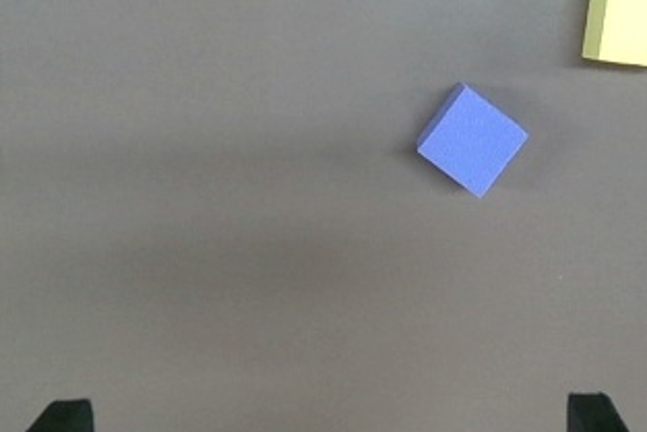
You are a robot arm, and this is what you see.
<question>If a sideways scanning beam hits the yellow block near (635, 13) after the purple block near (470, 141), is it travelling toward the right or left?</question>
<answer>right</answer>
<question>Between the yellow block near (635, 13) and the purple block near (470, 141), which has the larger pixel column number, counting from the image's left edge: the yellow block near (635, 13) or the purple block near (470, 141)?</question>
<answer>the yellow block</answer>
